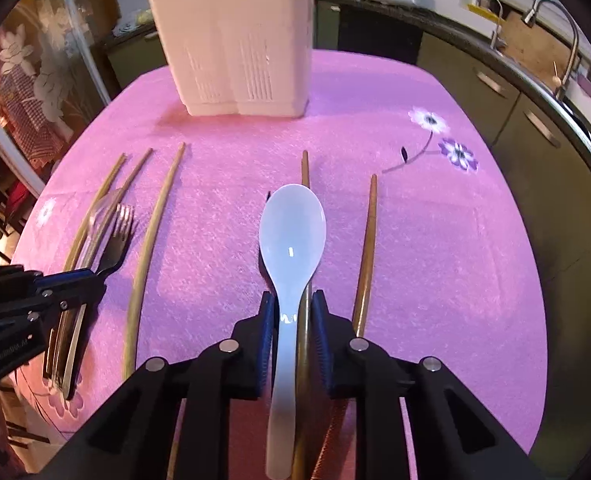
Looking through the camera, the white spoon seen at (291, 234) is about 13.4 cm away.
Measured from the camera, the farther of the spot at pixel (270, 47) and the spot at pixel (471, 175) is the spot at pixel (471, 175).
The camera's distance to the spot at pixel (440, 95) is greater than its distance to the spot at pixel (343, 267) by 12.4 cm.
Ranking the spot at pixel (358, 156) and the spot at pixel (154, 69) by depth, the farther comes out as the spot at pixel (154, 69).
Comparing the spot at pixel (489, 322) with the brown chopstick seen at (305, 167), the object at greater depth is the brown chopstick seen at (305, 167).
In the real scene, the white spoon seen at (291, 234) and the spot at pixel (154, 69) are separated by 154.6 cm, point to point.
